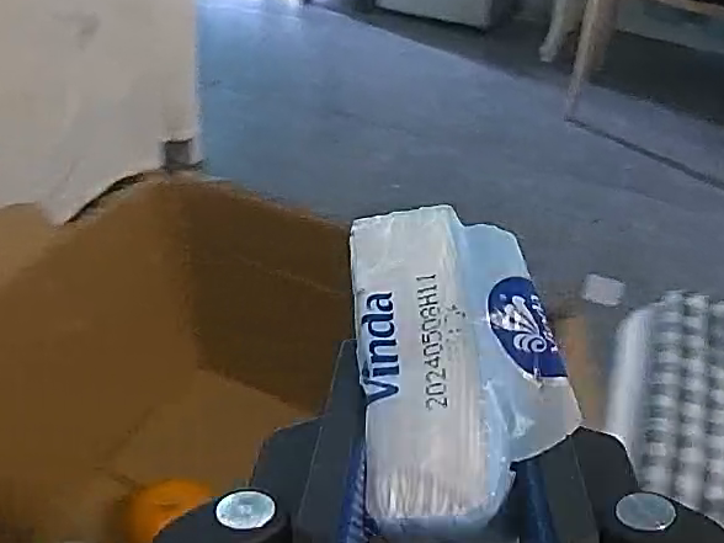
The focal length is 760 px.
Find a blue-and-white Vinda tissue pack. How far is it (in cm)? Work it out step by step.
Pixel: (464, 376)
Edges: (367, 418), (575, 404)
Span in the image = √((575 − 367)² + (418 − 404)²) = 208 px
Real span ≈ 2.8 cm
Distance = focal length × real span / span in the image = 760 × 2.8 / 208 = 10.2 cm
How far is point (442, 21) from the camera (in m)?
2.532
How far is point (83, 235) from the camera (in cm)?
35.5
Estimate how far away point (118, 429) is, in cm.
40.1
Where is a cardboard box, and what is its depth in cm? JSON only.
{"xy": [136, 342], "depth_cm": 40.6}
